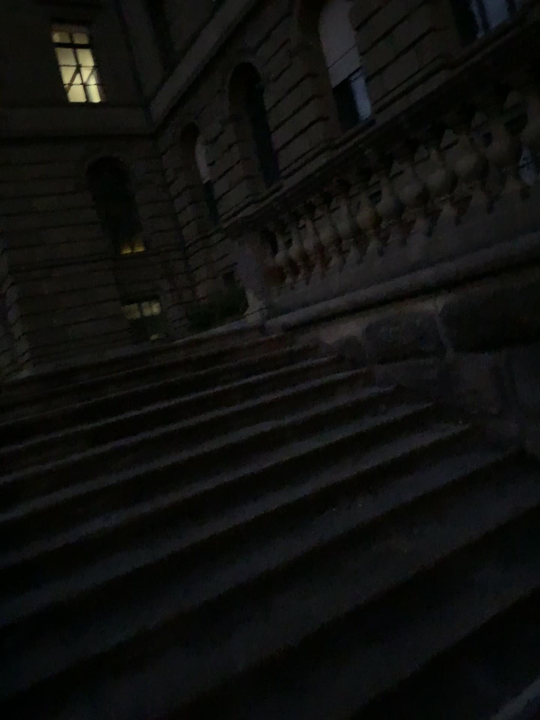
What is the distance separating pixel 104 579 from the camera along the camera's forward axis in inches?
107

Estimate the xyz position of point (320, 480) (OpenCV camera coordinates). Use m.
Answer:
(0.30, 0.73, 3.39)

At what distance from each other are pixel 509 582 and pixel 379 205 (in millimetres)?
2948

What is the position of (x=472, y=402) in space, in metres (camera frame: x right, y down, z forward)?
(1.34, 0.33, 3.92)

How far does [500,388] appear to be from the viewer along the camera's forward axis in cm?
375

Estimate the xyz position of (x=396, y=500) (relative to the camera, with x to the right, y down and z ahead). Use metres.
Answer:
(0.71, 0.82, 3.29)

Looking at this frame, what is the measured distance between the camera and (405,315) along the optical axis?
4316mm

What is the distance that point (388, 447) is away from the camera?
375 cm

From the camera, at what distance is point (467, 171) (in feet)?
12.7

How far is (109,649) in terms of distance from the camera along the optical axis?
234 cm

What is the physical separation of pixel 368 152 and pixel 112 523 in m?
3.18

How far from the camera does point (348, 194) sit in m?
4.97

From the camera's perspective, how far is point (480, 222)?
381 cm

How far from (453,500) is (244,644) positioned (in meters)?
1.51

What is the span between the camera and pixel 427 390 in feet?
13.8
